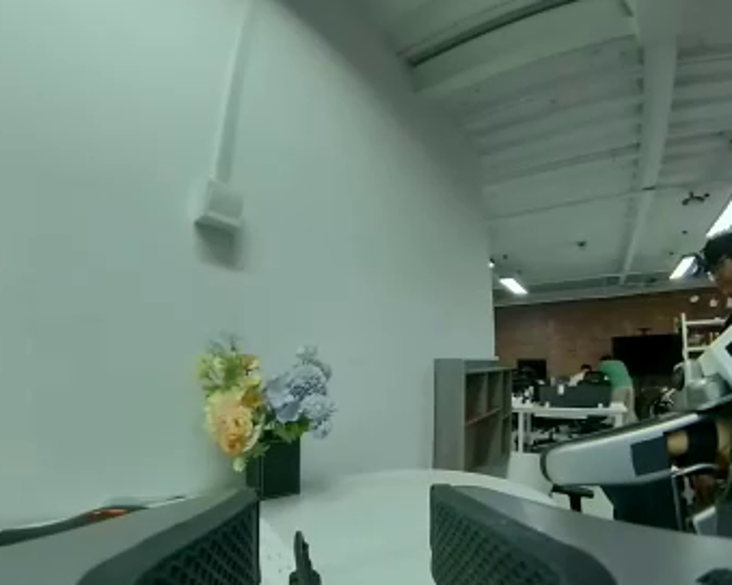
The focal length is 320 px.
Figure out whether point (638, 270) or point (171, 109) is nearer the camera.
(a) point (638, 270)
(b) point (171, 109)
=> b
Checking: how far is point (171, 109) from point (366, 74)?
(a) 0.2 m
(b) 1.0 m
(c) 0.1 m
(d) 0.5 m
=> b
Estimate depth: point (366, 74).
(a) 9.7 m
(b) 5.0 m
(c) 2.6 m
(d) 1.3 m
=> d
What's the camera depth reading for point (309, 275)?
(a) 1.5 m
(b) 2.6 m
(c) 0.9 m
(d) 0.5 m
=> c
